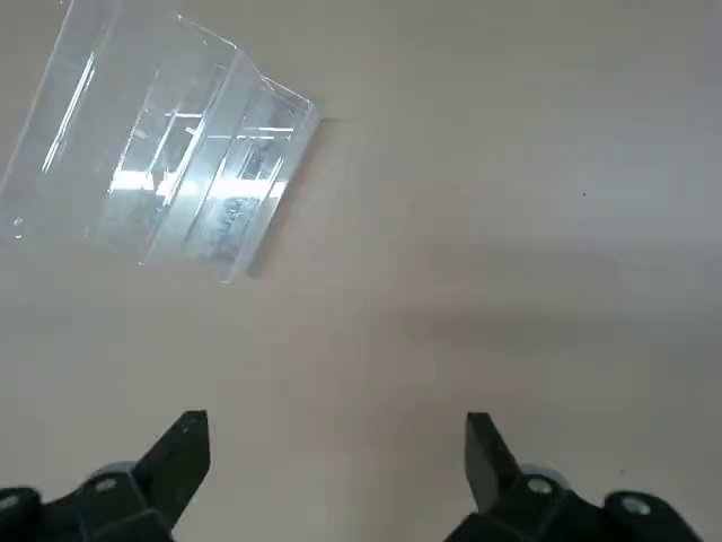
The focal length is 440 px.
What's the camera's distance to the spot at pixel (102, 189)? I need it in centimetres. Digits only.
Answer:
55.5
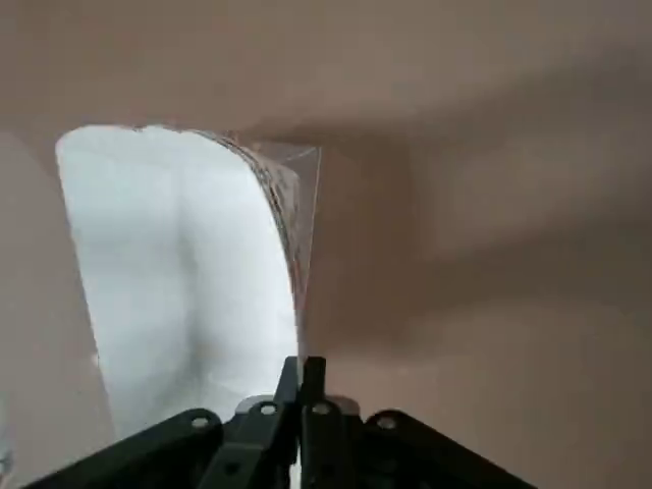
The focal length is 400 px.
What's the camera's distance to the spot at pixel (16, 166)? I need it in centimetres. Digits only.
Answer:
30.6
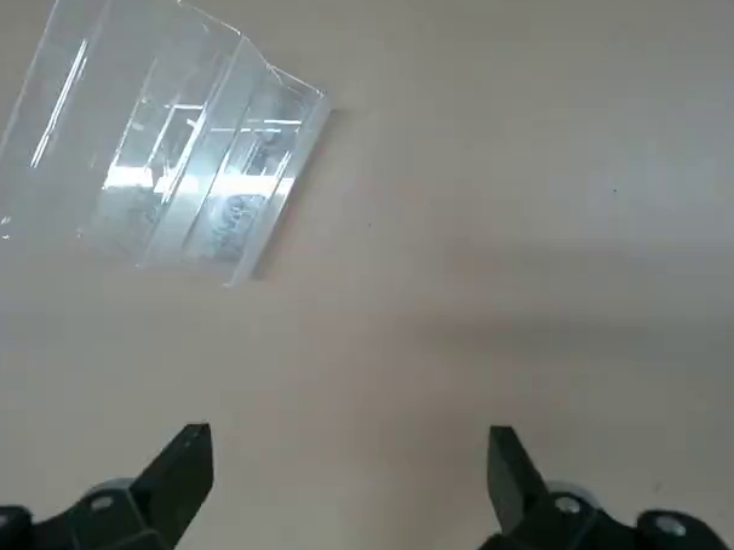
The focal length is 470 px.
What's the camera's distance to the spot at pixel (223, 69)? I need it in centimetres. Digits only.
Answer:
53.9
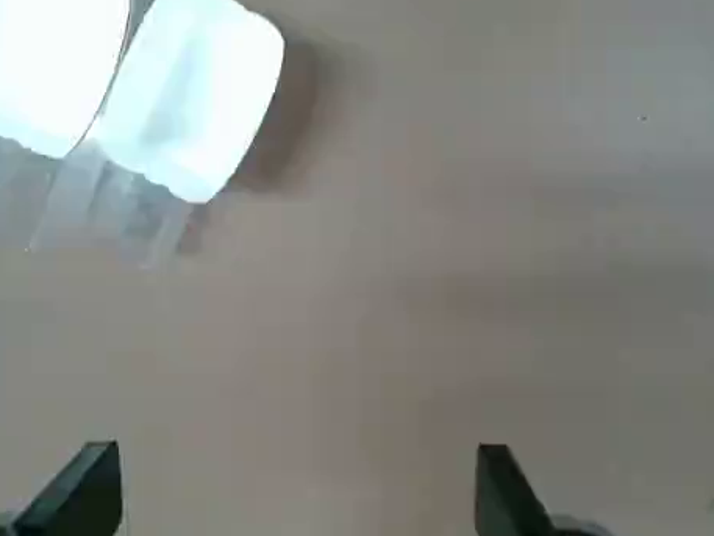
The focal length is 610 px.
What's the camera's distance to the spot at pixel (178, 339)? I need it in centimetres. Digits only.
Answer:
58.7
